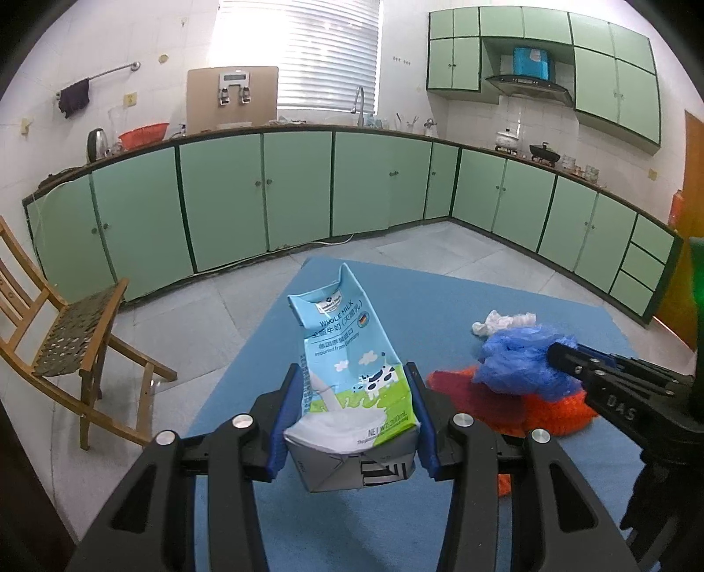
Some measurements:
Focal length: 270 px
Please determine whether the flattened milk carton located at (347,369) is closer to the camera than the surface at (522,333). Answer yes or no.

Yes

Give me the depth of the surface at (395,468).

It's 8.0 centimeters away.

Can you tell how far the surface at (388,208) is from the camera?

That's 183.9 centimeters.

